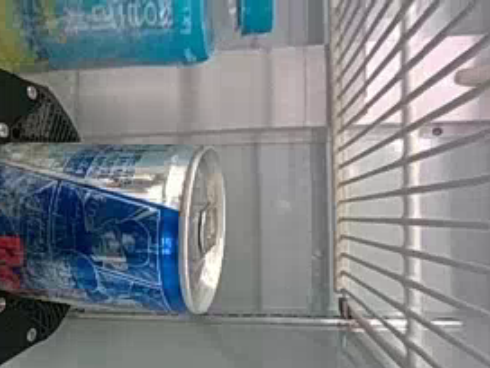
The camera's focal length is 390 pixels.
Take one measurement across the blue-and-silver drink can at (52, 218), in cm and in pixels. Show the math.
Actual size: about 5.0 cm
Endpoints: (51, 297), (54, 144)
Size in the image = sqrt((54 - 51)^2 + (297 - 144)^2) = 153 px
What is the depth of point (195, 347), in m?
0.304
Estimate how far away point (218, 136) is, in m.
0.413
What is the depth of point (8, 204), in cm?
12.0
